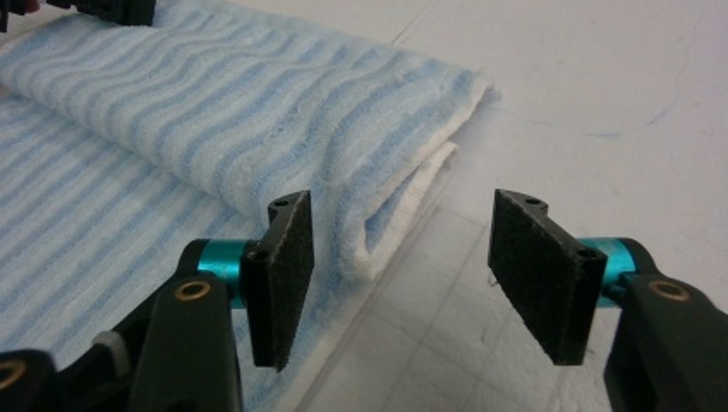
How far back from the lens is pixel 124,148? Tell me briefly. Pixel 124,148 has a depth from the camera of 18.5 cm.
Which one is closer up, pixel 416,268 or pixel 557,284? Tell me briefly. Of pixel 416,268 and pixel 557,284, the camera is closer to pixel 557,284.
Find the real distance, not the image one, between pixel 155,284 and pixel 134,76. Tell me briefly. The actual distance between pixel 155,284 and pixel 134,76 is close to 12.4 cm.
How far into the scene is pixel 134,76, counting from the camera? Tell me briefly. From the lens, pixel 134,76 is about 19.9 cm away.
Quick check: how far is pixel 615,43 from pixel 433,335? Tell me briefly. The direct distance between pixel 615,43 and pixel 433,335 works out to 17.1 cm.
